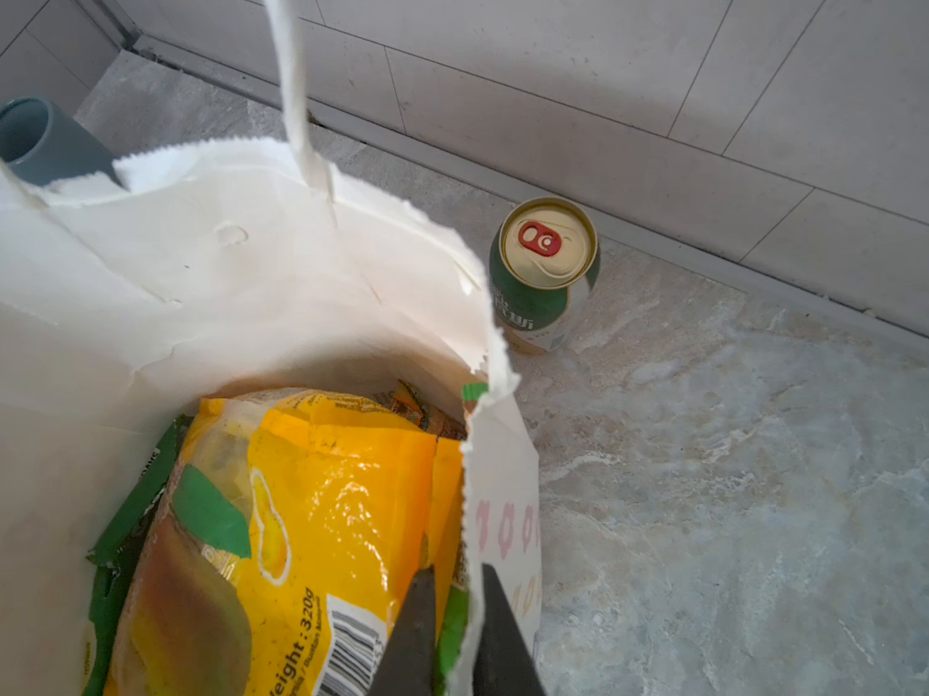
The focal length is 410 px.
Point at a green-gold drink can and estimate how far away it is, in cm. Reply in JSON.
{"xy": [544, 251], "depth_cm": 23.1}
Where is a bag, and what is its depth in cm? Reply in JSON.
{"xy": [85, 302], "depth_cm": 13.3}
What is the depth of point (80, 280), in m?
0.124
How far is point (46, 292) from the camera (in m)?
0.126
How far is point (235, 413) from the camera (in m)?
0.168
